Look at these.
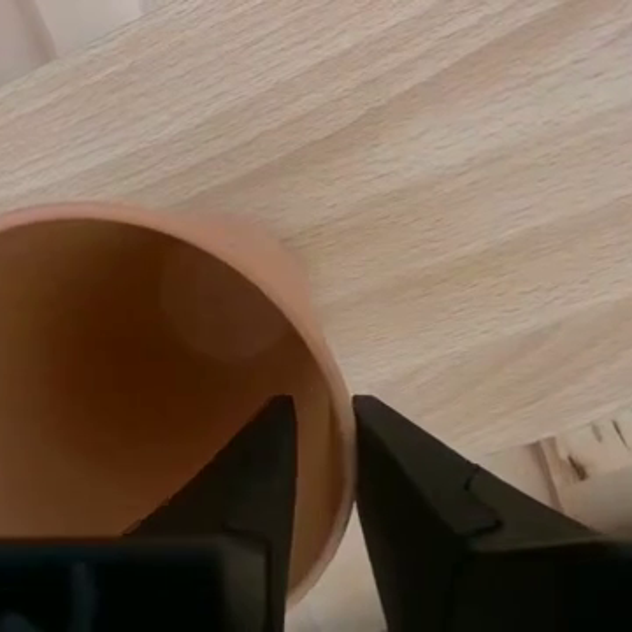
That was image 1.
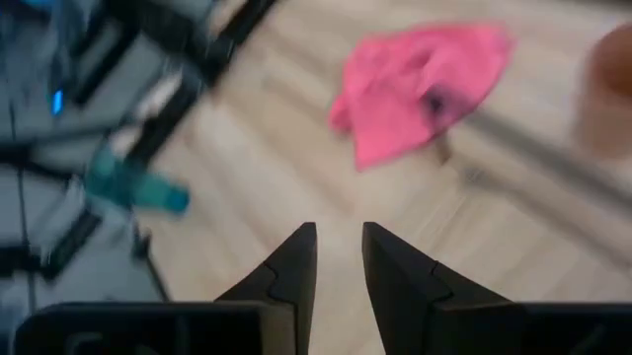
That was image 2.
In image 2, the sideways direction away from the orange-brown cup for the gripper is left.
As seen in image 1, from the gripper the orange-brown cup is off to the left.
